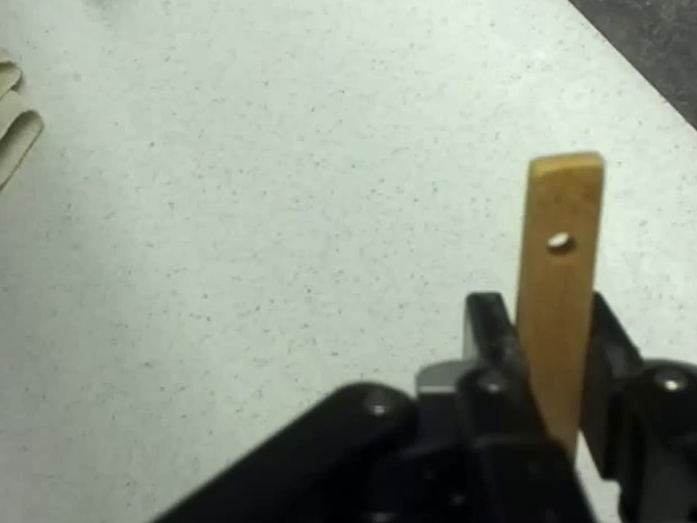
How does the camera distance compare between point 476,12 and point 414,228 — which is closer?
point 414,228

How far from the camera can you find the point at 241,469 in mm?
108

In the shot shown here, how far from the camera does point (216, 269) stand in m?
0.40

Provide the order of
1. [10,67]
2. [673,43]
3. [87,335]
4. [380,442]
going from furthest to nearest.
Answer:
[673,43]
[10,67]
[87,335]
[380,442]

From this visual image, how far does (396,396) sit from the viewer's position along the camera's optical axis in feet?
0.40

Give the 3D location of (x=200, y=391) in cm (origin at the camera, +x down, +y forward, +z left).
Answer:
(6.0, 38.2, 6.8)

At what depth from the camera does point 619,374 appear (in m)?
0.13

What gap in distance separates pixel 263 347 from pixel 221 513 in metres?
0.28

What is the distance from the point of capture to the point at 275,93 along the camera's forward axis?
0.43 meters

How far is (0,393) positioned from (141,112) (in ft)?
0.54

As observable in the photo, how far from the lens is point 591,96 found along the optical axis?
0.38 metres

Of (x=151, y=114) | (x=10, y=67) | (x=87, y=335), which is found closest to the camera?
(x=87, y=335)

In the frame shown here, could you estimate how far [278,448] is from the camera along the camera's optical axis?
4.40 inches

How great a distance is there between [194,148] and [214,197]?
0.03m

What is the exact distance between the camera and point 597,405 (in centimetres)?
14.0

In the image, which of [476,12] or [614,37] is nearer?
[476,12]

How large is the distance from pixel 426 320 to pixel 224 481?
0.861ft

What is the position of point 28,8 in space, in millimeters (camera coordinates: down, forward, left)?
(-156, 506, 197)

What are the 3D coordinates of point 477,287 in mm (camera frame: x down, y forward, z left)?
(11, 361, -58)

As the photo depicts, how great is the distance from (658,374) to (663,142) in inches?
10.24

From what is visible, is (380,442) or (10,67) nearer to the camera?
(380,442)

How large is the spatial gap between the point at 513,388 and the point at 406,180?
27.2cm

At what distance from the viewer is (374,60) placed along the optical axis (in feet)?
1.38
